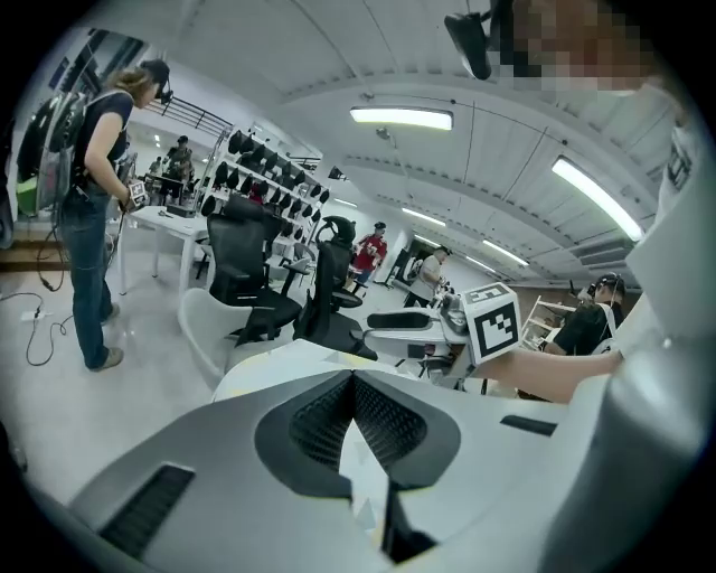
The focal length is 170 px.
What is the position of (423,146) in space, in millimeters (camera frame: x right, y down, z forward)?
(1011, -2152, 2030)

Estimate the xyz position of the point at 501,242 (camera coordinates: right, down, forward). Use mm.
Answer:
(3824, -1194, 3589)

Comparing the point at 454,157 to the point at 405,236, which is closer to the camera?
the point at 454,157

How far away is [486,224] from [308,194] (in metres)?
3.977

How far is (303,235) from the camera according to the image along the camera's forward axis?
308.6 centimetres

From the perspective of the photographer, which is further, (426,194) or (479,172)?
(426,194)

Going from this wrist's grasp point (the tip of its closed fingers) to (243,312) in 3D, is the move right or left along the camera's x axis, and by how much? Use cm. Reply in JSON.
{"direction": "left", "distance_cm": 52.8}

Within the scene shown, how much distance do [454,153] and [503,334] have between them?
2.913 meters

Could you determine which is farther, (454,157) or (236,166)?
(454,157)

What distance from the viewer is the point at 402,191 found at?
395.0 centimetres

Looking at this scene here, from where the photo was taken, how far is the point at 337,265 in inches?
87.87

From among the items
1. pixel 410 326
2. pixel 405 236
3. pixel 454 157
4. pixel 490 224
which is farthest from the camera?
pixel 405 236

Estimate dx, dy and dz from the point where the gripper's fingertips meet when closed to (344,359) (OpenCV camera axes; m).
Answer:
(-0.051, 0.192, 0.435)

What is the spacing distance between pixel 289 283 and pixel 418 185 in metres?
3.499

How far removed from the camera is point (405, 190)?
3777 mm

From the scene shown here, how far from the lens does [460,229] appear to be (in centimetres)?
413.4

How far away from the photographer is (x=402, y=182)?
345.4 cm

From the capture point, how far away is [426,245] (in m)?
4.778

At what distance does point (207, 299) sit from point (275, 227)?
191.1cm

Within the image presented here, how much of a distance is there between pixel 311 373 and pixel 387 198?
5185mm

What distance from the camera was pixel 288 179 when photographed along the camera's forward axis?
2296mm

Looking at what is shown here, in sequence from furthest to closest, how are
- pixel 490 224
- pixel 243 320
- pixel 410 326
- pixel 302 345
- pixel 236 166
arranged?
pixel 490 224 > pixel 236 166 > pixel 243 320 > pixel 302 345 > pixel 410 326

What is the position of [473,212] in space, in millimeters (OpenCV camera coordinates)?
(2582, -1668, 3123)

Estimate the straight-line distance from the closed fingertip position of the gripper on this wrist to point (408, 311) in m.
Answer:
0.158

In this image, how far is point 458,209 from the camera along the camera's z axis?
3426 millimetres

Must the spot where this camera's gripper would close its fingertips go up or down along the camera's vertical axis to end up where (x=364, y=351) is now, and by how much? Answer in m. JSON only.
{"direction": "down", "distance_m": 0.408}

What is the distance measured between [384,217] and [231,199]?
4.415 metres
